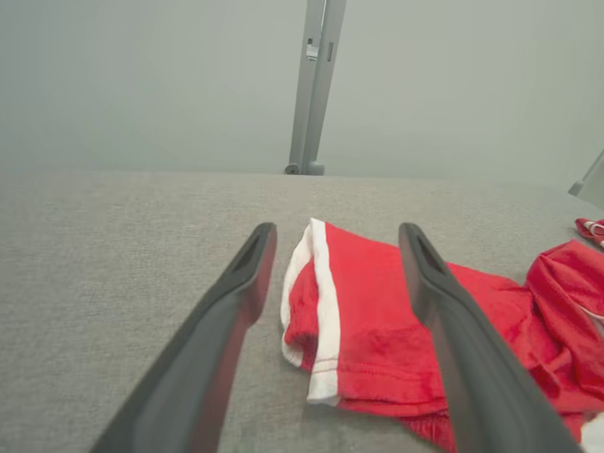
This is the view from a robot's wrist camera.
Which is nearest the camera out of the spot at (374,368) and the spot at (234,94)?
the spot at (374,368)

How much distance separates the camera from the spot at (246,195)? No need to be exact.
roughly 35 centimeters

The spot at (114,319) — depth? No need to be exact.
roughly 21 centimeters

